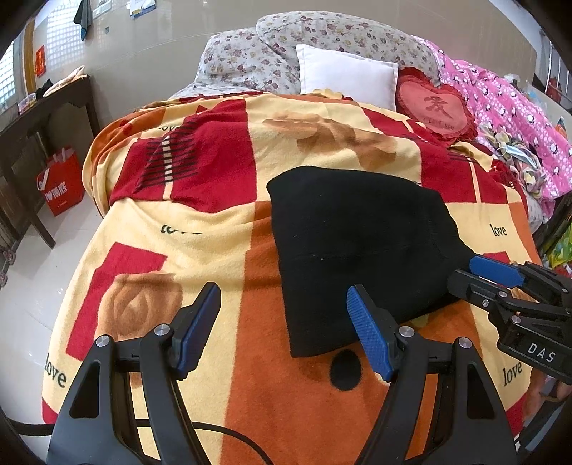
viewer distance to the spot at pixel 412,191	20 centimetres.
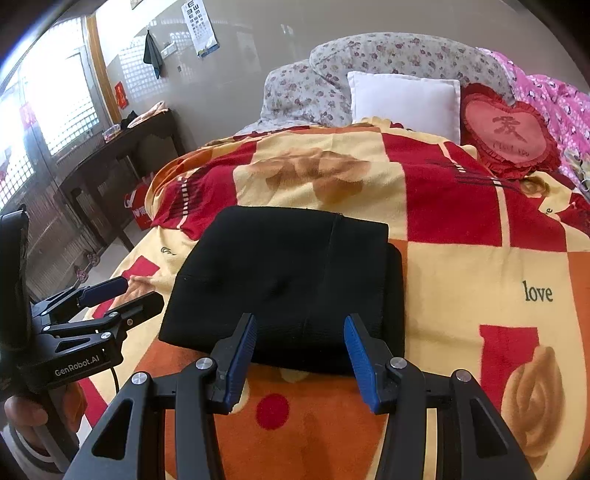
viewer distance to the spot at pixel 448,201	22 centimetres.
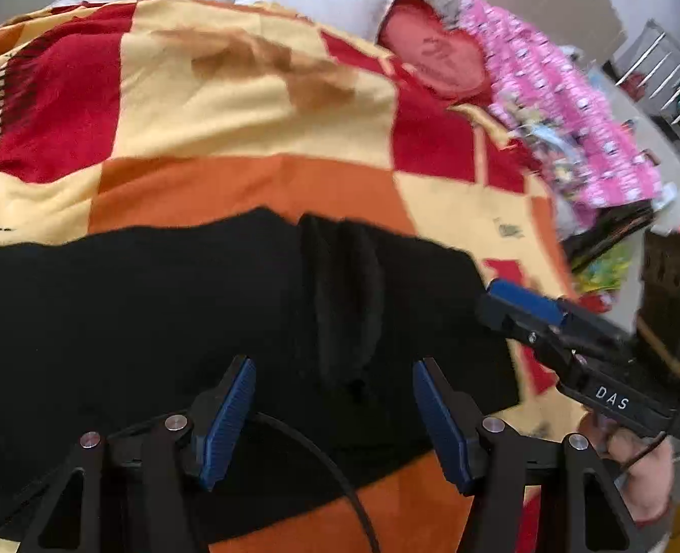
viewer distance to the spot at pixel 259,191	21 centimetres.
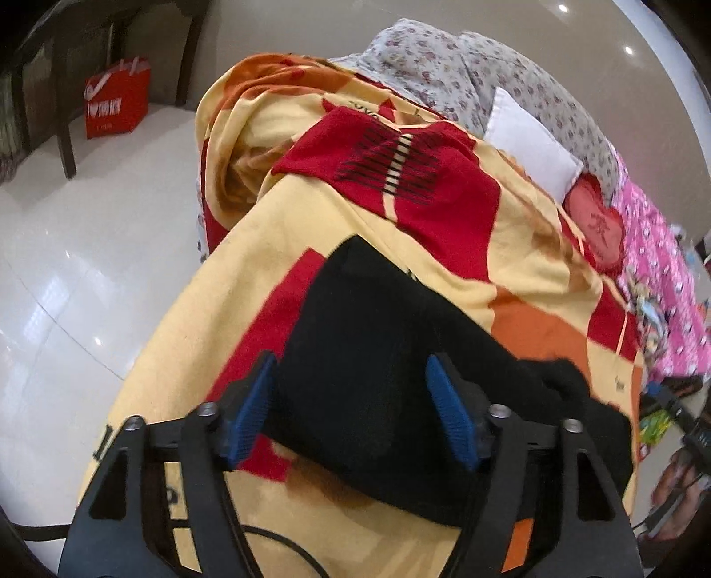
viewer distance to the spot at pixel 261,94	29 centimetres.
